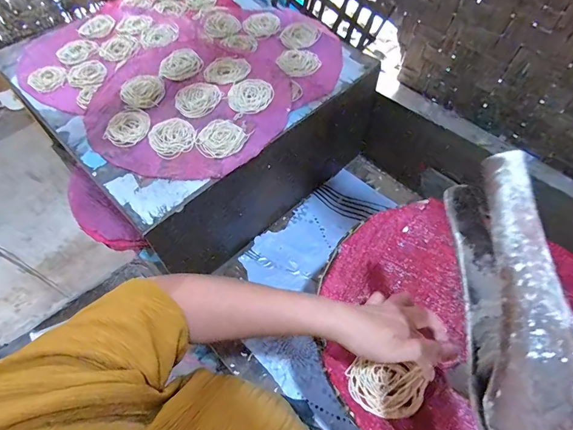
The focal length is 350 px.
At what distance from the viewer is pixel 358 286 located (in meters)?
0.457

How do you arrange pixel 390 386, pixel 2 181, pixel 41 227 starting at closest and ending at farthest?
pixel 390 386, pixel 2 181, pixel 41 227

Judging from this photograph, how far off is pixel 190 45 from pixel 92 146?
0.287 m

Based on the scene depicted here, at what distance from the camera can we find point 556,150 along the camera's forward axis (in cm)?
69.9

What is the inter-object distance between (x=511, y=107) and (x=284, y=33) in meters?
0.471

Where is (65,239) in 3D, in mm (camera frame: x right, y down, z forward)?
(-782, 89, 1175)

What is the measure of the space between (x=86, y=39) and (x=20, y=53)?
130 mm

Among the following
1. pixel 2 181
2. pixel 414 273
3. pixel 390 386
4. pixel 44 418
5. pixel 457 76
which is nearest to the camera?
pixel 44 418

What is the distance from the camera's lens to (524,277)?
219mm

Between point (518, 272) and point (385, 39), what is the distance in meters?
0.862

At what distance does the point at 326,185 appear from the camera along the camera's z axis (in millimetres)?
803

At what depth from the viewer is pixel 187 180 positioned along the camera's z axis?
0.516 meters

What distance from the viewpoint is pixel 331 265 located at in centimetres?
47.0

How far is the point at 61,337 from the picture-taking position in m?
0.252

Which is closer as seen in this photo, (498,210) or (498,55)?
(498,210)

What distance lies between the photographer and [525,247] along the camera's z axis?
0.223 m

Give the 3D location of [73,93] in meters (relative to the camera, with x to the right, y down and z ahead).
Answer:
(-0.391, -0.220, 0.625)

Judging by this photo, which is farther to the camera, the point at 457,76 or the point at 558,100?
the point at 457,76

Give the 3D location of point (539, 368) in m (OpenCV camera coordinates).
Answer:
(0.146, 0.090, 0.205)

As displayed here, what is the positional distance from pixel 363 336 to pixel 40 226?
1.158 meters

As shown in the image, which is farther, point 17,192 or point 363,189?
point 17,192

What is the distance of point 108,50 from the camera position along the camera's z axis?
2.269 ft

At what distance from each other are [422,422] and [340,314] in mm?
155
